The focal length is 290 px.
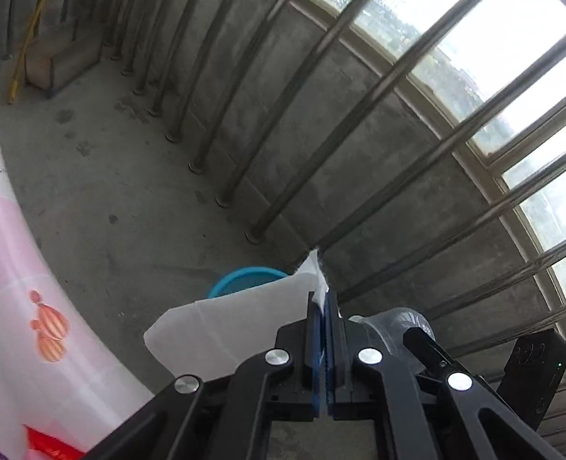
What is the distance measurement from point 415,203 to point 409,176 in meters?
0.143

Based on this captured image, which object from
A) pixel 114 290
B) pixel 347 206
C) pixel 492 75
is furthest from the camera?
pixel 347 206

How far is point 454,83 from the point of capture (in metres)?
0.420

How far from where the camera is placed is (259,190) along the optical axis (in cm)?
85.8

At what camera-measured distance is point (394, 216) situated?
2.161ft

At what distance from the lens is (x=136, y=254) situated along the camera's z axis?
25.85 inches

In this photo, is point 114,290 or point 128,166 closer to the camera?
point 114,290

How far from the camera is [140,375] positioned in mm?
519

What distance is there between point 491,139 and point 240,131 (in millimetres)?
651

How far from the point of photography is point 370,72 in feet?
1.654

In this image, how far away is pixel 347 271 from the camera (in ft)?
2.729

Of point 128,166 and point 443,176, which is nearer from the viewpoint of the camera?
point 443,176

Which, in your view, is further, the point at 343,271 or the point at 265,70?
the point at 343,271

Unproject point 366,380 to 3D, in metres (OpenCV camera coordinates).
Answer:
(0.022, 0.041, 0.068)

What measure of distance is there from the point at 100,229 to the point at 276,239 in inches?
20.39

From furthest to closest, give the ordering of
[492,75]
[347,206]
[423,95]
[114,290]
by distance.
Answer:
[347,206]
[114,290]
[423,95]
[492,75]

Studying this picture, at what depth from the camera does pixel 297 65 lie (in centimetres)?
58.8

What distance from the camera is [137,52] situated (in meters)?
0.873

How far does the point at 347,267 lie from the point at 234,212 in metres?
0.376

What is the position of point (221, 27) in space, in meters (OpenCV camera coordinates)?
(-0.177, -0.522, 0.599)

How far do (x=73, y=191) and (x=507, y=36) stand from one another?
41.12 inches

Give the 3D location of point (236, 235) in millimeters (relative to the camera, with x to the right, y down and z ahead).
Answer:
(-134, 15, 828)

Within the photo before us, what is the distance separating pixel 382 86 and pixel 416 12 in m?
0.175
